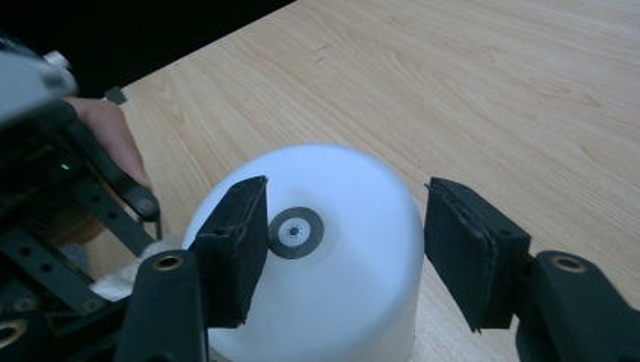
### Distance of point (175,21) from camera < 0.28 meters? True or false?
false

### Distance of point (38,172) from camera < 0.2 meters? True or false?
true

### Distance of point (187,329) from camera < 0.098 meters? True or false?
true

